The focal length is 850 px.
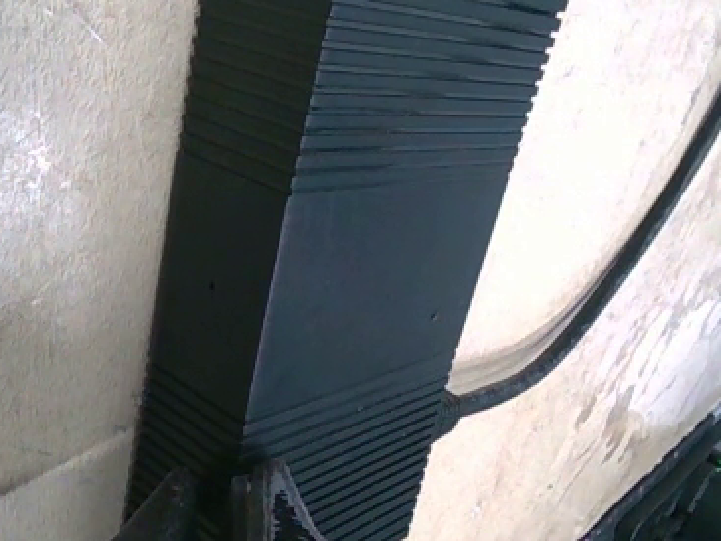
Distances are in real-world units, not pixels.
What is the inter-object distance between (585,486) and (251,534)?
338mm

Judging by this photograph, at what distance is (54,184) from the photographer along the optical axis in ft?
0.401

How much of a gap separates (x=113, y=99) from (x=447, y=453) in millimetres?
181

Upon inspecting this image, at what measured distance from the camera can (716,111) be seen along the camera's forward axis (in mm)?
333

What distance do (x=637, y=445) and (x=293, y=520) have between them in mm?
382

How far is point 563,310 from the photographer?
0.987 feet

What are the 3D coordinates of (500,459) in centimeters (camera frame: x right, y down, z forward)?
(5.0, 6.9, 31.1)

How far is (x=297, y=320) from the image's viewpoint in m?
0.140

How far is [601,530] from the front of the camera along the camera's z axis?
460mm

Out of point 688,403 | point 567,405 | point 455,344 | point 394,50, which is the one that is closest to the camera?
point 394,50

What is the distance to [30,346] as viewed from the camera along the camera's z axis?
0.424 ft

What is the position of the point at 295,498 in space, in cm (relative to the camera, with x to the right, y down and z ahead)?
(-1.0, 3.4, 12.5)

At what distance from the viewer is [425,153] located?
0.490ft

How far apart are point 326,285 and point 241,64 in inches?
1.49

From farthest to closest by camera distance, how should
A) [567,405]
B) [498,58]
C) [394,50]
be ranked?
[567,405] > [498,58] > [394,50]

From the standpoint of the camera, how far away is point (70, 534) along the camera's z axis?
0.151 metres

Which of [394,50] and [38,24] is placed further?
[394,50]

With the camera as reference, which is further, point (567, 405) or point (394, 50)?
point (567, 405)

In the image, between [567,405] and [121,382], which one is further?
[567,405]

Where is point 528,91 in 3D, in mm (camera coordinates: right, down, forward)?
(31, -33, 167)

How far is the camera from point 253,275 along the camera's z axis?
133mm

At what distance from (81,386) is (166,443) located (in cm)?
2.0

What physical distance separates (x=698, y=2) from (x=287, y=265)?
0.209m
